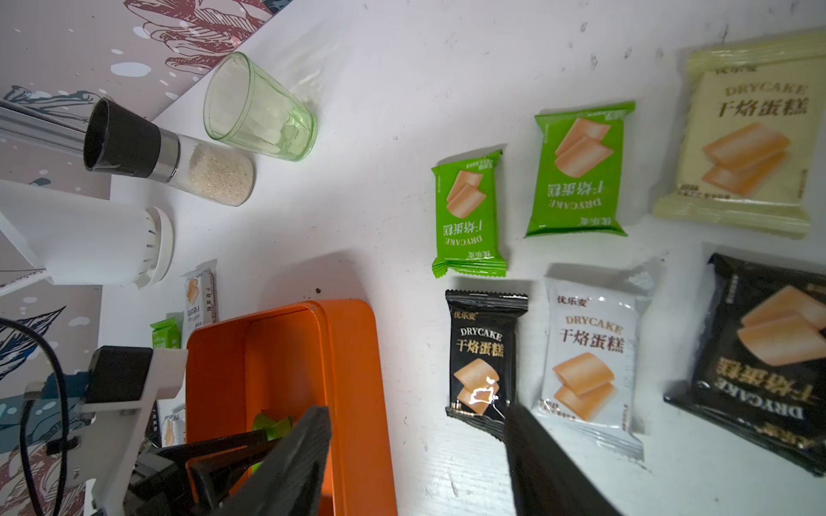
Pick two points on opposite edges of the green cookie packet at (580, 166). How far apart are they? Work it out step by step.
Real size ≈ 6.9 cm
Edges: (576, 231), (584, 110)
Size in the image = √((584 − 576)² + (231 − 110)²) = 121 px
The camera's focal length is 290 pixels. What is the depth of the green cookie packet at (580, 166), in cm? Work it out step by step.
Distance = focal length × real size / size in the image = 290 × 6.9 / 121 = 16.5 cm
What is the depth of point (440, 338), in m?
0.219
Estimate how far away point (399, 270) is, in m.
0.242
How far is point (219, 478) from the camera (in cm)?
17.2
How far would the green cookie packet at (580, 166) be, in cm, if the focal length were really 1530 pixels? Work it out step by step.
Distance = focal length × real size / size in the image = 1530 × 6.9 / 121 = 87.2 cm
